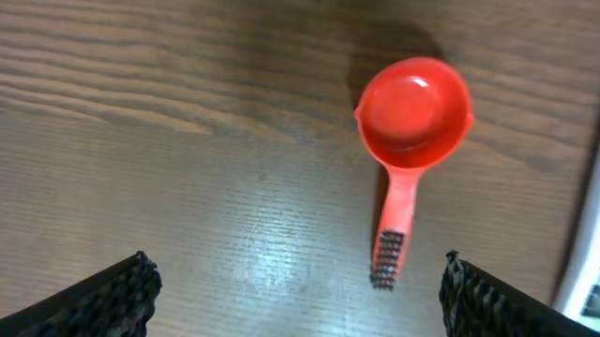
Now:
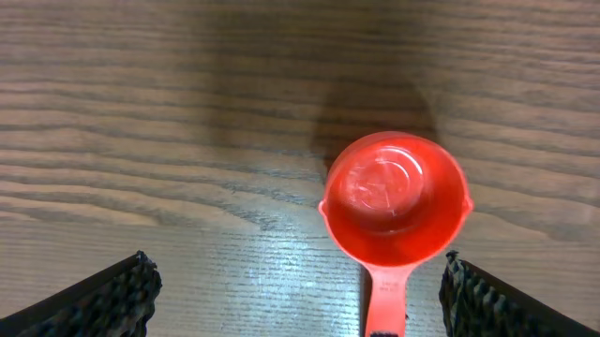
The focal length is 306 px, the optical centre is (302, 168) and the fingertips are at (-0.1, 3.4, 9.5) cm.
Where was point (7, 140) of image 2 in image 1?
[91, 51]
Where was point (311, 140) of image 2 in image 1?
[347, 72]
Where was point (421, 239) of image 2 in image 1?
[431, 151]
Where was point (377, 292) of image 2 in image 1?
[392, 191]
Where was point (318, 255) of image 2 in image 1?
[344, 168]
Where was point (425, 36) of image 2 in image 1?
out of view
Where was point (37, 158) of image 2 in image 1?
[114, 68]
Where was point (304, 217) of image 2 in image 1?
[336, 135]
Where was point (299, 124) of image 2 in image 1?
[338, 58]
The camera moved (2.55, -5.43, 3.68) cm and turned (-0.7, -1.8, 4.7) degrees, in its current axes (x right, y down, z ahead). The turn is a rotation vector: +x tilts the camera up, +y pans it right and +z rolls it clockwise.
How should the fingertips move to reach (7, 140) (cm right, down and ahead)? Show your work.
Match in image 1: (91, 51)
Lens distortion: small
With the camera's turn undone = (91, 51) rotated by (0.7, 1.8, -4.7) degrees = (95, 66)
Parallax in x = 95 - 7 = 88 px
Pixels from centre = 95 - 302 = -207 px
Depth = (focal length · move right - pixels from centre · move ahead) / parallax = (306 · 2.55 - (-207) · 3.68) / 88 = (780.3 - (-761.76)) / 88 = 1542.06 / 88 = 17.5 cm
Right of the camera ≈ -17.1 cm
Down from the camera ≈ -1.6 cm
From the fingertips = (right, down, depth) - fingertips = (-17.1, -1.6, 17.5) - (-0.1, 3.4, 9.5) = (-17.0, -5.0, 8.0) cm
If I closed now, would that point be between the fingertips? no
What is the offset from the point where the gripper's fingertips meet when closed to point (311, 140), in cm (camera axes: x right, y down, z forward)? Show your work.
Match in image 1: (347, 72)
Lens distortion: small
With the camera's turn undone = (347, 72) rotated by (0.7, 1.8, -4.7) degrees = (349, 64)
Parallax in y = 64 - 140 = -76 px
Pixels from centre = 64 - 168 = -104 px
Depth = (focal length · move down - pixels from centre · move ahead) / parallax = (306 · (-5.43) - (-104) · 3.68) / (-76) = (-1661.58 - (-382.72)) / (-76) = -1278.86 / (-76) = 16.8 cm
Right of the camera = (x - centre x) · depth / focal length = (311 - 302) · 16.8 / 306 = 0.5 cm
Down from the camera = (y - centre y) · depth / focal length = (140 - 168) · 16.8 / 306 = -1.5 cm
From the fingertips = (right, down, depth) - fingertips = (0.5, -1.5, 16.8) - (-0.1, 3.4, 9.5) = (0.6, -4.9, 7.3) cm
If I closed now, would that point be between the fingertips? no
